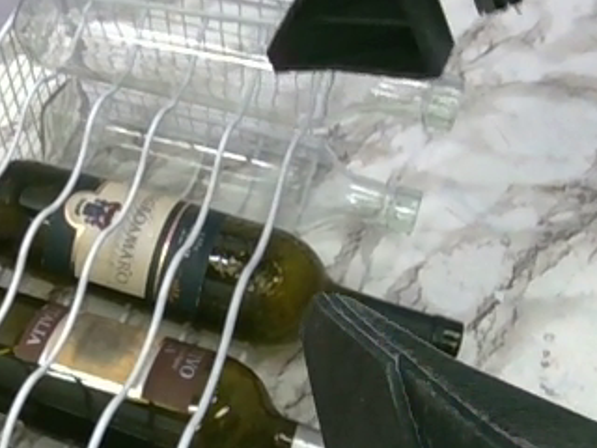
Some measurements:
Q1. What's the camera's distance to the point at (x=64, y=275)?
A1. Maybe 18.7 inches.

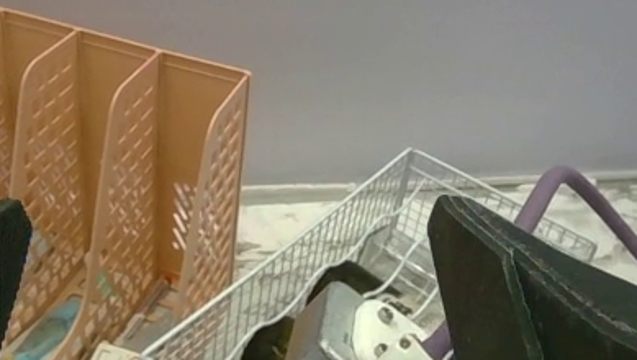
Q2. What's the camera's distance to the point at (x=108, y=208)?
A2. Maybe 22.4 inches.

